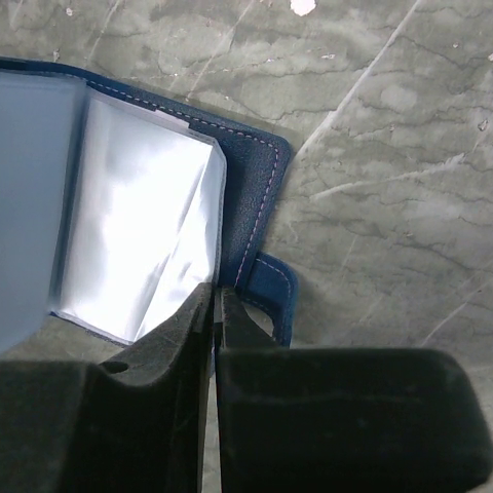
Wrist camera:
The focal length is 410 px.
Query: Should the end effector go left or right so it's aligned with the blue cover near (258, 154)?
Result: right
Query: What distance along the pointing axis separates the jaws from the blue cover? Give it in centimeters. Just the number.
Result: 2.4
